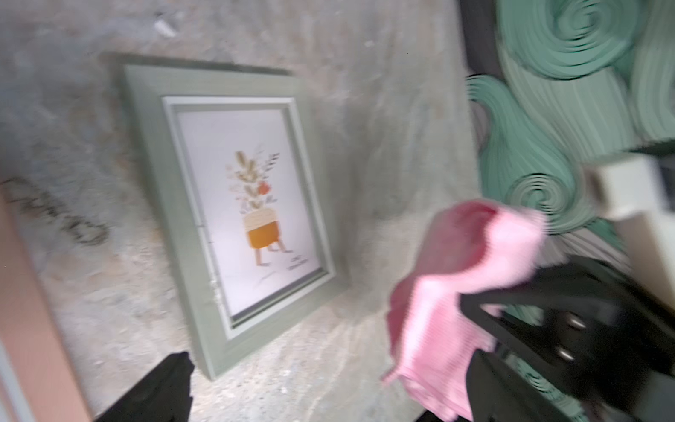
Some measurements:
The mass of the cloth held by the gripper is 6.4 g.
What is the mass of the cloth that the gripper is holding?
6.4 g
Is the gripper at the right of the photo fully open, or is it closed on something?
Closed on something
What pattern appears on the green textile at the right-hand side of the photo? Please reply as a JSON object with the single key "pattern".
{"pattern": "swirls"}
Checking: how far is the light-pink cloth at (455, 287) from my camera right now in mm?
192
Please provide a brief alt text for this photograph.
Robot gripper holding a pink cloth beside a framed plant illustration
